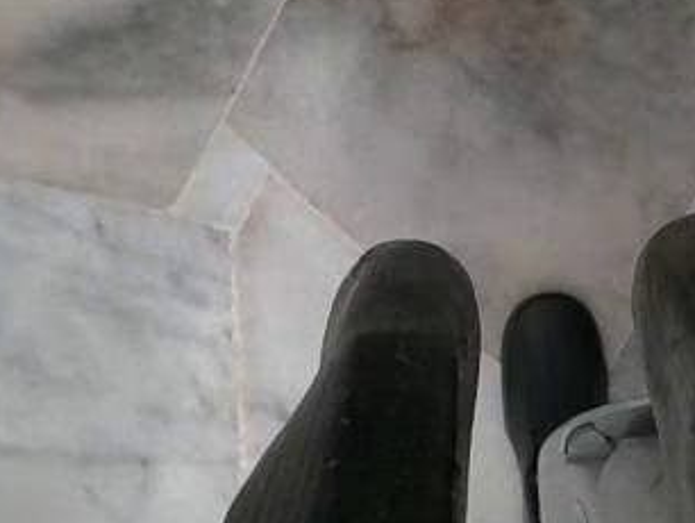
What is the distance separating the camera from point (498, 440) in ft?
2.086

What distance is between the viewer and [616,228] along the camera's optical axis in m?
0.616

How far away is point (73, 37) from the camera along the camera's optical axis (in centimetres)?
67.0

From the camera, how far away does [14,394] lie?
2.249 ft

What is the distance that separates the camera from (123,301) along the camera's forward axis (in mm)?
670

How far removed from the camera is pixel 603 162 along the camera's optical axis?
61.6cm

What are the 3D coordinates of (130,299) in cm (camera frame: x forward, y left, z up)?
(67.0, 14.7, -2.6)

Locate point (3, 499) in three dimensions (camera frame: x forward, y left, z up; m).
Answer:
(0.690, 0.235, -0.165)

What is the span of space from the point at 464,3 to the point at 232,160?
193 millimetres

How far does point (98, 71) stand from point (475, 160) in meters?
0.268

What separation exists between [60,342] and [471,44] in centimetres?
35.1

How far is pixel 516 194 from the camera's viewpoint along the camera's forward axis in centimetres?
62.6

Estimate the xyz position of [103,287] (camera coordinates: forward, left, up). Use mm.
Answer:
(672, 165, -18)

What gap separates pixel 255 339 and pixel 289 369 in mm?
31

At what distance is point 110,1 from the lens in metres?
0.665

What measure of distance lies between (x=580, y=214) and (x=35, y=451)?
0.412 meters

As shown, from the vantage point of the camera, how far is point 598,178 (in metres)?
0.617

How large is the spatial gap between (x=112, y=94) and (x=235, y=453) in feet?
0.860
